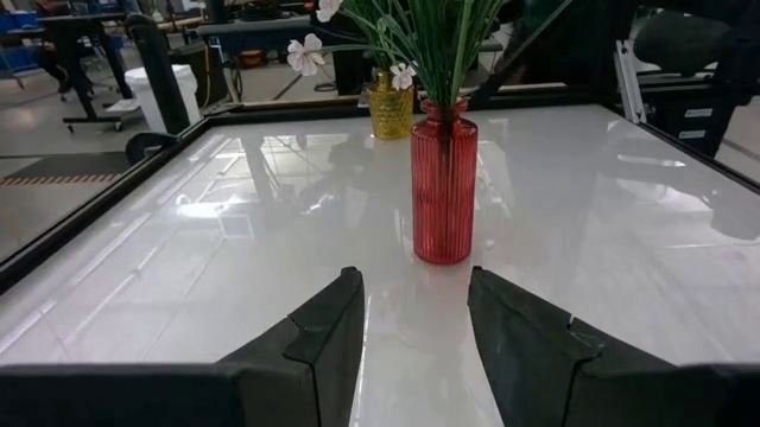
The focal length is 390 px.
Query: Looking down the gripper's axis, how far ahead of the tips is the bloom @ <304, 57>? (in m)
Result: 0.268m.
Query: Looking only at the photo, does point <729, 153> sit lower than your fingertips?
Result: No.
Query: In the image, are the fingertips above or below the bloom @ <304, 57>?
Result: Below.
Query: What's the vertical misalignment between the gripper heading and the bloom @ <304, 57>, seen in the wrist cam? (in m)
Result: 0.072m up.
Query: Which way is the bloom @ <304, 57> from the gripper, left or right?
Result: Left.
